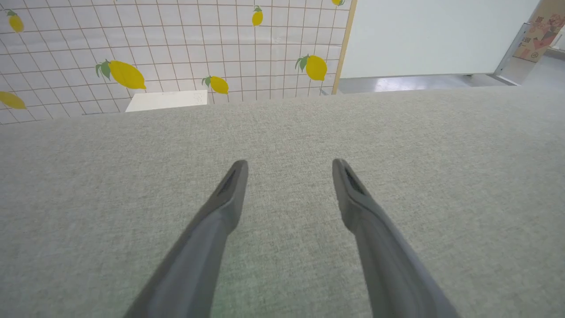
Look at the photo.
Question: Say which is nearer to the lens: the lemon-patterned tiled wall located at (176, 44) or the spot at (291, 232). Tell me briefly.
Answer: Closer: the spot at (291, 232)

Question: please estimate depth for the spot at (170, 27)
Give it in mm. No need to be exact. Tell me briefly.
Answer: 574 mm.

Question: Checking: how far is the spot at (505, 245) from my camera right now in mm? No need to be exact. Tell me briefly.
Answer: 115 mm.

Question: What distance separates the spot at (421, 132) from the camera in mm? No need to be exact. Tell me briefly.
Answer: About 203 mm.

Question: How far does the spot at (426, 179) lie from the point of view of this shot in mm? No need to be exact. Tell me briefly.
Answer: Close to 152 mm.

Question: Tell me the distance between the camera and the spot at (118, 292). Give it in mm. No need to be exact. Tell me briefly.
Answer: About 92 mm.

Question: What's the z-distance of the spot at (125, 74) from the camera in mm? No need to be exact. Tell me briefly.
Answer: Close to 620 mm.

